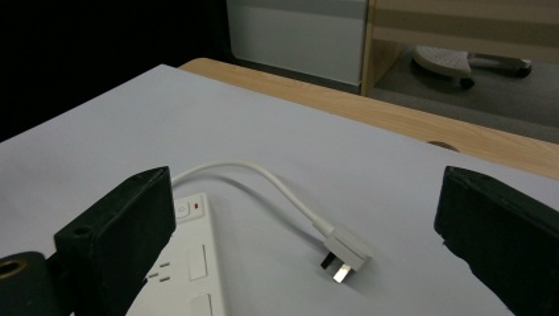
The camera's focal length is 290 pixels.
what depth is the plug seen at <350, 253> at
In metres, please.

0.216 metres

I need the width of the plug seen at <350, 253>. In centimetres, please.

3.1 centimetres

